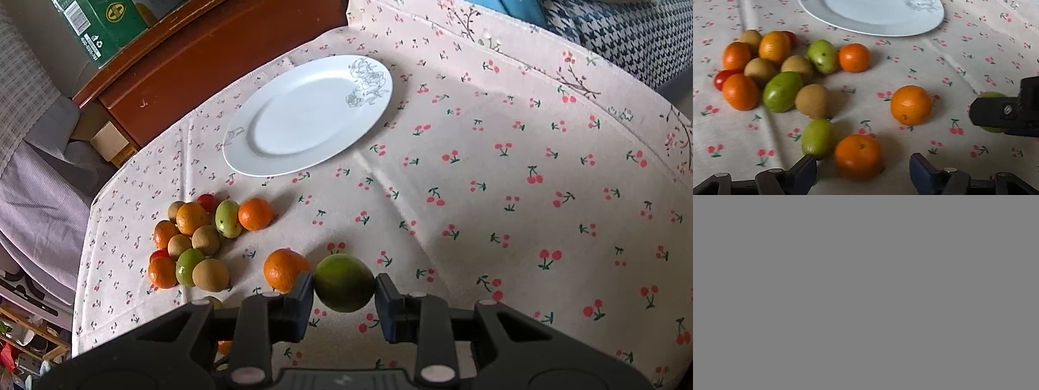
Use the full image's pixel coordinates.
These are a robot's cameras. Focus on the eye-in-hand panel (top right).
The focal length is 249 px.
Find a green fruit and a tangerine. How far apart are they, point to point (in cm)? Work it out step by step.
Green fruit: pixel (817, 138), depth: about 16.3 cm
Tangerine: pixel (858, 156), depth: about 15.2 cm
Gap in the image plane: about 2.9 cm
Depth gap = 16.3 - 15.2 = 1.1 cm
Distance = sqrt(gap in the image plane^2 + depth gap^2) = sqrt(2.9^2 + 1.1^2) = 3.1 cm
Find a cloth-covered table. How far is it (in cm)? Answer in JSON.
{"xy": [980, 55], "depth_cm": 27.9}
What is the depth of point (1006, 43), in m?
0.306
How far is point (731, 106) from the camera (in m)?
0.182
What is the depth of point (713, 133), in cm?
17.4
